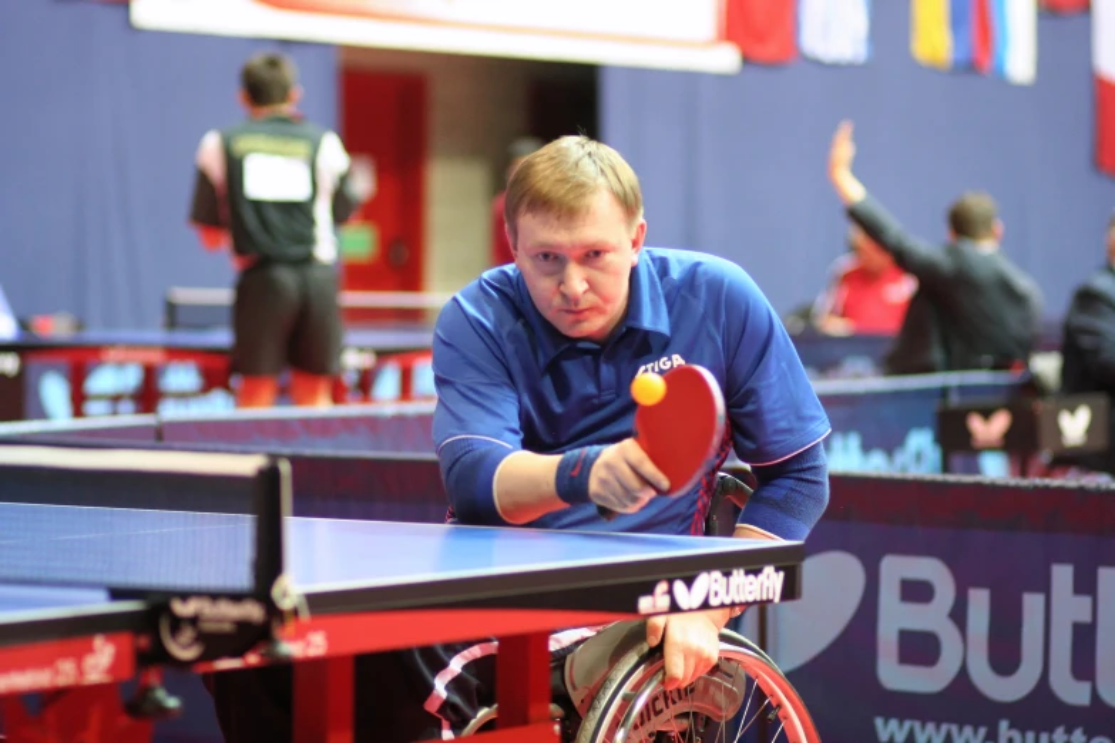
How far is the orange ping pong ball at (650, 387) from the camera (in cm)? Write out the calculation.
Edges: (630, 389), (666, 389)
True size ~ 4.0 cm
Apparent size = 666 - 630 = 36 px
Focal length ~ 3130 px
Depth = focal length * true size / apparent size = 3130 * 4.0 / 36 = 347.8 cm
